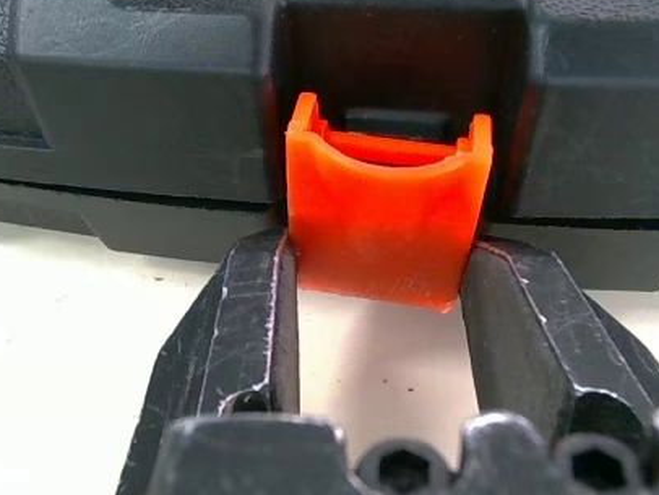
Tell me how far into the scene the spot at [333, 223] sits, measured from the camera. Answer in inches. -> Roughly 3.6 in from the viewpoint.
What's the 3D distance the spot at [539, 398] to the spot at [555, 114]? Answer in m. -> approx 0.034 m
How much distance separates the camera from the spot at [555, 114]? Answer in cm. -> Approximately 7.8 cm.
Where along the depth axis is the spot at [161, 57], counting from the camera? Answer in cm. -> That's 8.1 cm.
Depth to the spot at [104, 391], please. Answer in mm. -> 120 mm.
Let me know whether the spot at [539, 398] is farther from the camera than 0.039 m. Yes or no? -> yes
